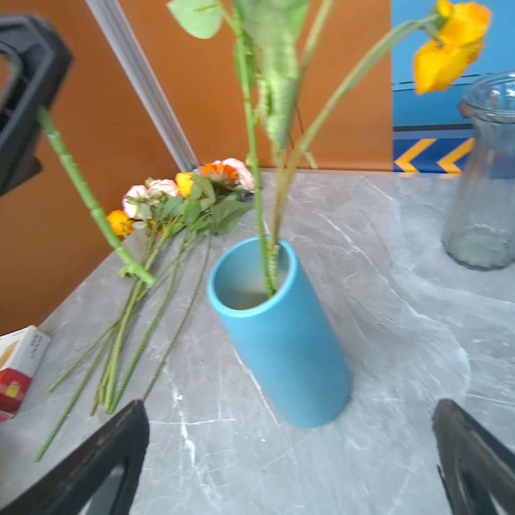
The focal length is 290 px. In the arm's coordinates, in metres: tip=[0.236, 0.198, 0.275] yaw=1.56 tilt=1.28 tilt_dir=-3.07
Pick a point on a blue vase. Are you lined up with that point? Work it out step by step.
Blue vase: pixel (281, 331)
Where the gripper would land if lowered vertically: (362, 512)
Gap right in the image ≈ -0.026 m
Gap up in the image ≈ 0.078 m
Image right, in the arm's axes = (cos(yaw), sin(yaw)) = (cos(1.56), sin(1.56)) = (0.011, 1.000)
Image up, in the arm's axes = (-sin(yaw), cos(yaw)) = (-1.000, 0.011)
Move = gap right × image right + gap up × image up = -0.026 × (0.011, 1.000) + 0.078 × (-1.000, 0.011) = (-0.078, -0.025) m
Target = tip + move = (0.236, 0.198) + (-0.078, -0.025) = (0.158, 0.173) m
Length of the move = √((-0.078)² + (-0.025)²) = 0.082 m
Lined up (within 0.02 m)? 0.082 ≥ 0.02, so no
